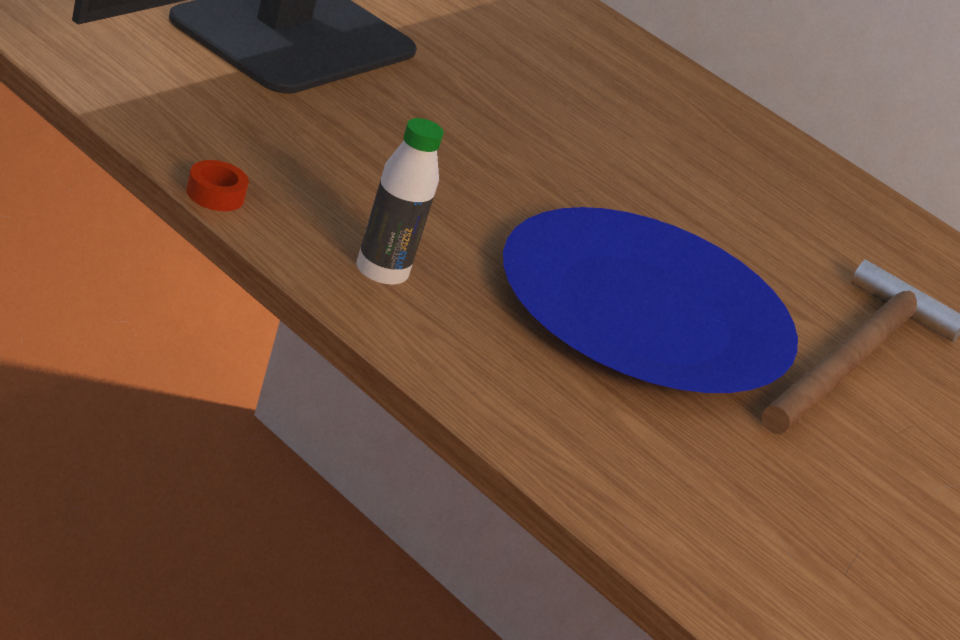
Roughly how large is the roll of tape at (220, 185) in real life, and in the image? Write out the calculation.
Physical size ≈ 4.8 cm
Edges: (189, 178), (245, 192)
Size in the image = √((245 − 189)² + (192 − 178)²) = 58 px
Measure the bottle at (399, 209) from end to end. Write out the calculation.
Physical size ≈ 14.2 cm
Edges: (378, 281), (427, 120)
Size in the image = √((427 − 378)² + (281 − 120)²) = 168 px
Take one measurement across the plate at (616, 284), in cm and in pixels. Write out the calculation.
Physical size ≈ 26.8 cm
Edges: (508, 236), (792, 363)
Size in the image = √((792 − 508)² + (363 − 236)²) = 311 px
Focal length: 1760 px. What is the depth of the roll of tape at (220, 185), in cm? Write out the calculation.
Depth = focal length × physical size ÷ size in the image = 1760 × 4.8 ÷ 58 = 145.7 cm
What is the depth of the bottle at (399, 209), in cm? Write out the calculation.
Depth = focal length × physical size ÷ size in the image = 1760 × 14.2 ÷ 168 = 148.8 cm
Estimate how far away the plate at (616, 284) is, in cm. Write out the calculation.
Depth = focal length × physical size ÷ size in the image = 1760 × 26.8 ÷ 311 = 151.7 cm
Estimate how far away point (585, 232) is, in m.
1.594
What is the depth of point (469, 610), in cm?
250.4
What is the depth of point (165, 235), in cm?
305.6
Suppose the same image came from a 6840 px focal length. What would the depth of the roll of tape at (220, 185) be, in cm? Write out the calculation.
Depth = focal length × physical size ÷ size in the image = 6840 × 4.8 ÷ 58 = 566.1 cm
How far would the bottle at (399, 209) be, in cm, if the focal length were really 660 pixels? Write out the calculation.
Depth = focal length × physical size ÷ size in the image = 660 × 14.2 ÷ 168 = 55.8 cm
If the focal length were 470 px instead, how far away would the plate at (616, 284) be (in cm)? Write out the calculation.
Depth = focal length × physical size ÷ size in the image = 470 × 26.8 ÷ 311 = 40.5 cm
